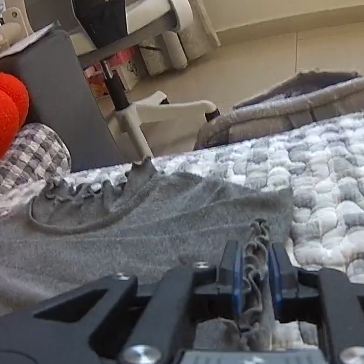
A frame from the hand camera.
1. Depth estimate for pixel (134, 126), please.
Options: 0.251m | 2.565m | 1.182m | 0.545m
1.182m
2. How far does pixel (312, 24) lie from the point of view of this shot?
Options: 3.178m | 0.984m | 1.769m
1.769m
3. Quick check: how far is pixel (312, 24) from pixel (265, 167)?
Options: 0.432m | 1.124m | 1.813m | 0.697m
1.813m
